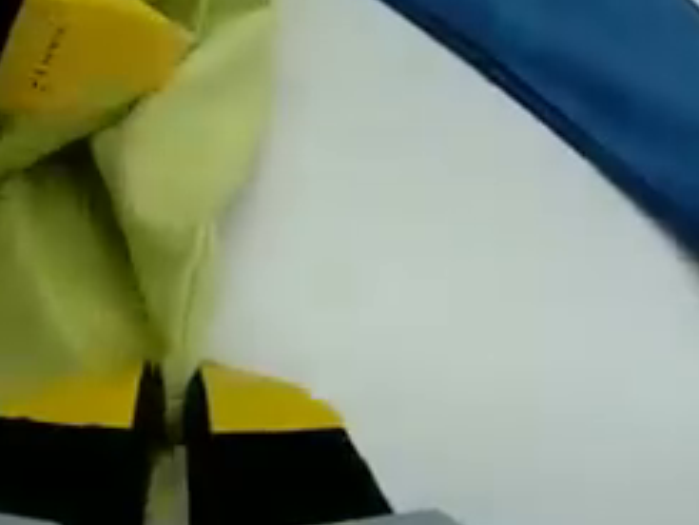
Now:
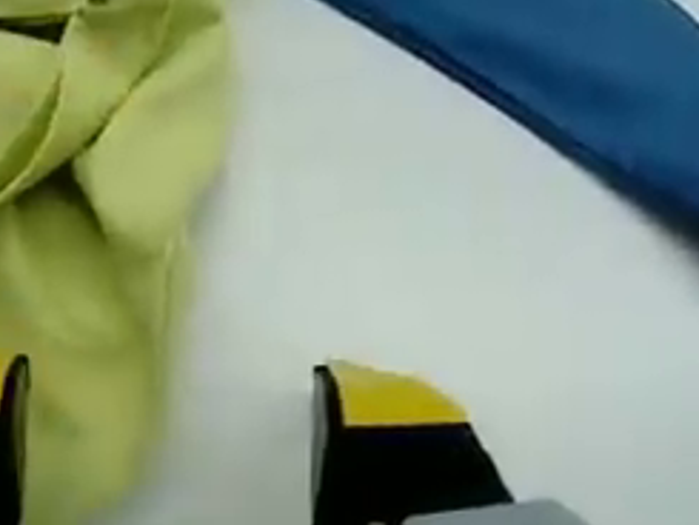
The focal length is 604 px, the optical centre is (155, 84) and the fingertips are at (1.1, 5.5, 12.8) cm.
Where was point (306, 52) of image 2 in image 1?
[353, 47]
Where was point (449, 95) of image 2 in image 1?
[495, 105]
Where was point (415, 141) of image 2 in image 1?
[460, 151]
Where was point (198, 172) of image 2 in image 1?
[232, 165]
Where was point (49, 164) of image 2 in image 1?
[65, 141]
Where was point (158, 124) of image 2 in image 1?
[191, 109]
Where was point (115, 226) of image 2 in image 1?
[136, 217]
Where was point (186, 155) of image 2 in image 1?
[220, 146]
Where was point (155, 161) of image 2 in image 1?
[186, 149]
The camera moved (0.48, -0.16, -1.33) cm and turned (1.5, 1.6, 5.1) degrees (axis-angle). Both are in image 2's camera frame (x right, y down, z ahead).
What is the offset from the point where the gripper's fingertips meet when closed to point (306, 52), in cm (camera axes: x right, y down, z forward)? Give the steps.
Same point in image 1: (353, 47)
Lens distortion: too large to triangulate
Estimated depth ≈ 19.1 cm
Right of the camera = (x - centre x) · depth / focal length = (306 - 155) · 19.1 / 604 = 4.8 cm
Down from the camera = (y - centre y) · depth / focal length = (52 - 84) · 19.1 / 604 = -1.0 cm
Offset = (right, down, depth) - fingertips = (4.8, -1.0, 19.1) - (1.1, 5.5, 12.8) = (3.7, -6.5, 6.3) cm
Is that point where the fingertips would close? no
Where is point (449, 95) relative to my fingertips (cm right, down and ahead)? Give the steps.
Same point in image 1: (495, 105)
Lens distortion: too large to triangulate
Estimated depth ≈ 17.3 cm
Right of the camera ≈ 9.2 cm
Down from the camera ≈ 0.3 cm
Offset = (right, down, depth) - fingertips = (9.2, 0.3, 17.3) - (1.1, 5.5, 12.8) = (8.1, -5.2, 4.5) cm
Is that point where the fingertips would close? no
